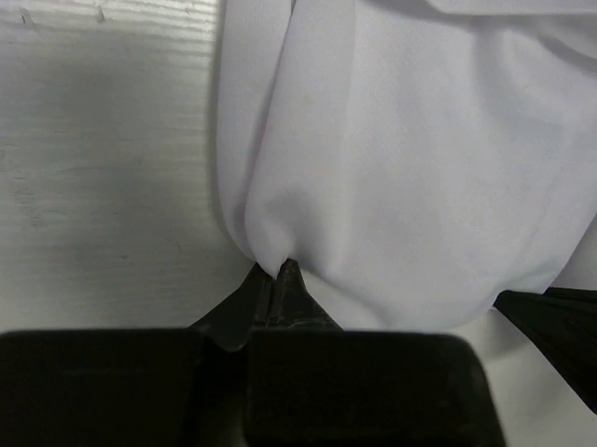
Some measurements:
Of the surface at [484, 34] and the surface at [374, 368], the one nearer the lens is the surface at [374, 368].
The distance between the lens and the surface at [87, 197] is 12 cm.
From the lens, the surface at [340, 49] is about 12 cm away.
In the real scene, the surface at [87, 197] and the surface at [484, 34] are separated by 15 cm, point to point.
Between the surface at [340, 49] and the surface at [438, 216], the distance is 9 cm.
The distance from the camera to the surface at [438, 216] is 17 cm.
